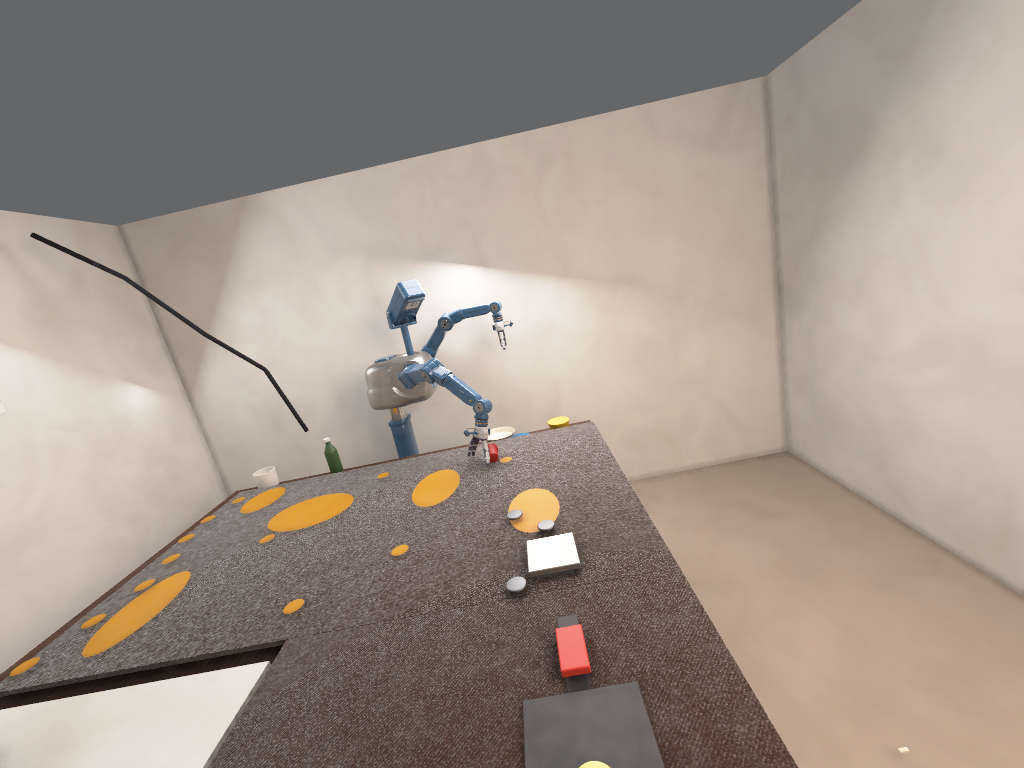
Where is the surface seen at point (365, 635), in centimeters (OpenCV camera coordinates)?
(-36.6, 62.9, 106.1)

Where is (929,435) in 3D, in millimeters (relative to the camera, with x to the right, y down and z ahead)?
(1838, 227, 1867)

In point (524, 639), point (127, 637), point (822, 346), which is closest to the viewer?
point (524, 639)

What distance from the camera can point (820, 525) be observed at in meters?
2.204

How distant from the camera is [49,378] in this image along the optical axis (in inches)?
80.95

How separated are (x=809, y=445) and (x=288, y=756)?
303.7 centimetres

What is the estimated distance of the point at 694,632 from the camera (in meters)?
0.877

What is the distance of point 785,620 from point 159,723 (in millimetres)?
2062

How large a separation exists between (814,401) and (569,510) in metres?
2.053

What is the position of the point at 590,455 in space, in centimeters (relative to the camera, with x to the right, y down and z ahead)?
(32.9, 30.0, 177.7)

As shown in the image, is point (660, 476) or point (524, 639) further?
point (660, 476)

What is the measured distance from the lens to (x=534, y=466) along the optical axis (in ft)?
5.865

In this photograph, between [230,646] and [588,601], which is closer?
[588,601]

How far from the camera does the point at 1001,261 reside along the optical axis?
146.2cm

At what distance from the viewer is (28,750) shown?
95.0 cm

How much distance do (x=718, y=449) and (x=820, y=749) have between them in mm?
1881

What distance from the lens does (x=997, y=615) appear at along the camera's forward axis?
1565mm

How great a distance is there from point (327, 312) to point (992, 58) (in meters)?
3.114

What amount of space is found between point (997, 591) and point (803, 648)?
820mm

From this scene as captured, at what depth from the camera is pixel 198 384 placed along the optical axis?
283.5 centimetres

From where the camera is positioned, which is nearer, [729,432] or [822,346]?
[822,346]

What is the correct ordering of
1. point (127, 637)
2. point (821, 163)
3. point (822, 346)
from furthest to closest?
1. point (822, 346)
2. point (821, 163)
3. point (127, 637)

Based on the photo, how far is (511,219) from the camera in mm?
2601
